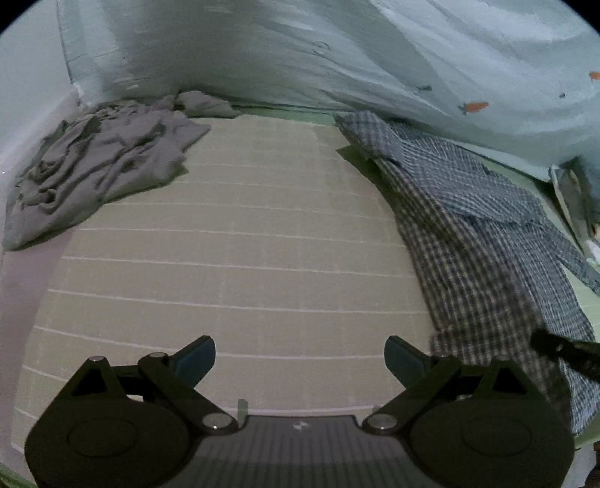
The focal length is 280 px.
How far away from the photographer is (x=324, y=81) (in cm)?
44.2

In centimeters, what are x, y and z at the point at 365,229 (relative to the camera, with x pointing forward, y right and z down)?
(34.1, 7.7, -5.2)

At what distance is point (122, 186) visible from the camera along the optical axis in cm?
30.7

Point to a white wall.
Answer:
(22, 94)

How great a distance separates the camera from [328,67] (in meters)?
0.412

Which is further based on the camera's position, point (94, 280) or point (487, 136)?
point (487, 136)

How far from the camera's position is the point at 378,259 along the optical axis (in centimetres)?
31.4

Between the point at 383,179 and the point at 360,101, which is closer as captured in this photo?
the point at 383,179

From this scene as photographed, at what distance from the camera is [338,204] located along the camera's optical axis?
36.3 cm

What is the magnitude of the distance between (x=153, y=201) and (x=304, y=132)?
308mm

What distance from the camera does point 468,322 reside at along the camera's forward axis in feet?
0.798

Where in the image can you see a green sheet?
(585, 308)

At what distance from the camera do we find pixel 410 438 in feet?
0.169

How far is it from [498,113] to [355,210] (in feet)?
1.475

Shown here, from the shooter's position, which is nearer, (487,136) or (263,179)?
(263,179)

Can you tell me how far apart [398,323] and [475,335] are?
0.273ft

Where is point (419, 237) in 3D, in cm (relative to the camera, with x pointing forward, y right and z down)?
(32.9, 14.6, -4.2)

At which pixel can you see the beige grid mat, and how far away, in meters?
(243, 244), 0.298 meters

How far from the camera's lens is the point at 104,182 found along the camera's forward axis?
0.977 ft

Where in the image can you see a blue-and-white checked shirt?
(468,225)

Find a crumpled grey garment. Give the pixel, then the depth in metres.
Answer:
(101,169), 0.304 metres

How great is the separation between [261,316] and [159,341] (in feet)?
0.316
